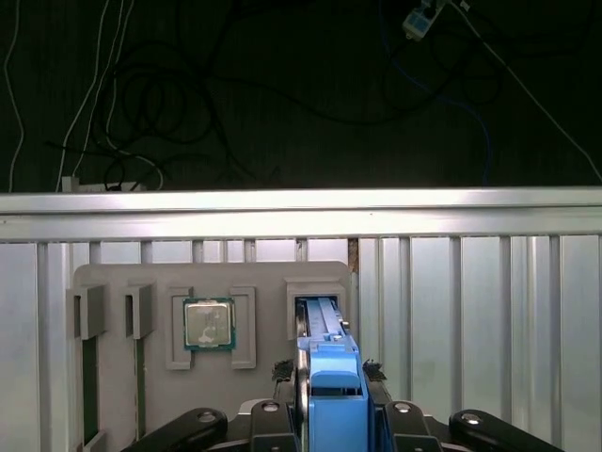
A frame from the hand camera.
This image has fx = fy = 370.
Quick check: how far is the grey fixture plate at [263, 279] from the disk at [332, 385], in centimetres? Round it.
15 cm
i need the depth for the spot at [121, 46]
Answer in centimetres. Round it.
110 cm
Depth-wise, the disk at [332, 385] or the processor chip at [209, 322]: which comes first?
the disk
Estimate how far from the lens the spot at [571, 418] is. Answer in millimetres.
291 mm
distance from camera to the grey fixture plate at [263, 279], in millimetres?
278 mm
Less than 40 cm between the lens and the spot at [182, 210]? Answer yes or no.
yes
